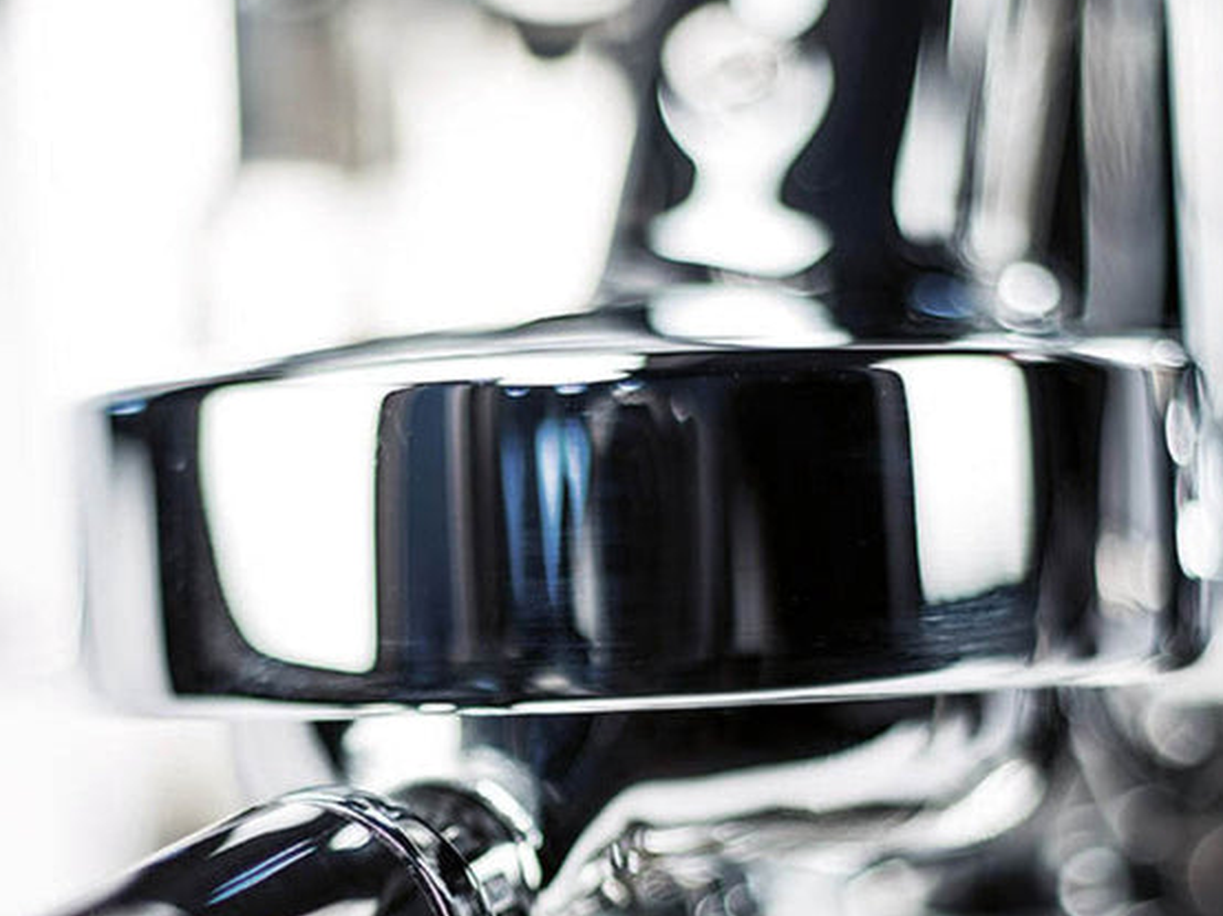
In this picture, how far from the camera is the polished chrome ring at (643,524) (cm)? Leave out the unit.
29.6
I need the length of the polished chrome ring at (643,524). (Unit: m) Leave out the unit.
0.094
